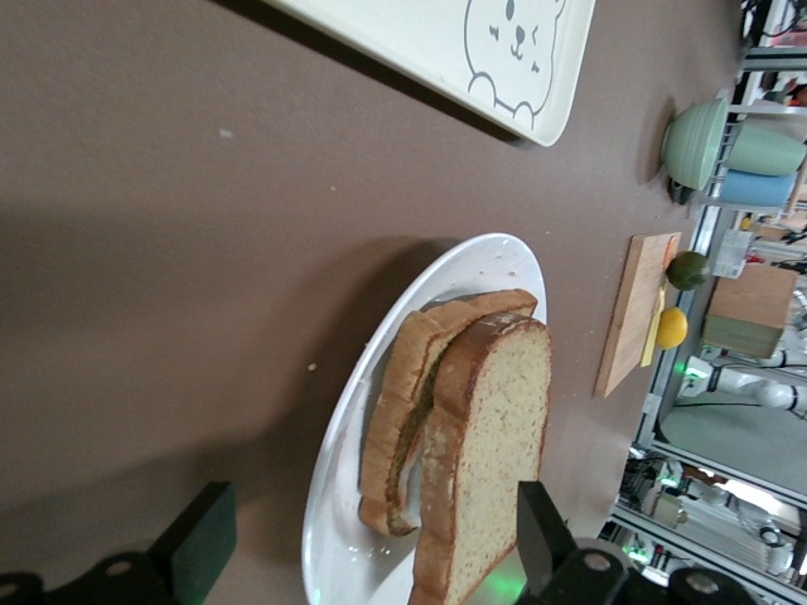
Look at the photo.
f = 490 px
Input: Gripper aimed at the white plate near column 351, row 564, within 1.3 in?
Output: No
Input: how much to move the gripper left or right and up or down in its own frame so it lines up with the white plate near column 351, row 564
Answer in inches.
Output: 0.7 in left, then 2.6 in down
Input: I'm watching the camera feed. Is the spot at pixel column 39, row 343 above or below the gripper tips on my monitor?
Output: Above
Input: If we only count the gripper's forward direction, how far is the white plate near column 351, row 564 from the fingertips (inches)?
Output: About 2.5 in
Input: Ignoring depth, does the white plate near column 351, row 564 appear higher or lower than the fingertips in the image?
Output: Lower
